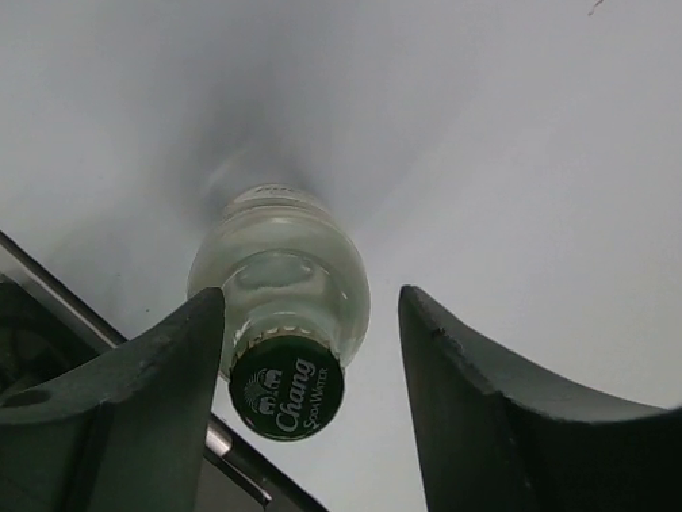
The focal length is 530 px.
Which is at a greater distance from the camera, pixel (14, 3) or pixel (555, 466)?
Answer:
pixel (14, 3)
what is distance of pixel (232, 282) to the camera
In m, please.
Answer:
0.159
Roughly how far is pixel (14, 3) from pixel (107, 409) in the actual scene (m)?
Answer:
0.260
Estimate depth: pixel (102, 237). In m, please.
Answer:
0.276
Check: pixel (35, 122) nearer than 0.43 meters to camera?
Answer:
Yes.
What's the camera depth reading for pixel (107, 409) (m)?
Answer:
0.069
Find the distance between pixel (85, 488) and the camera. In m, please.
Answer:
0.062
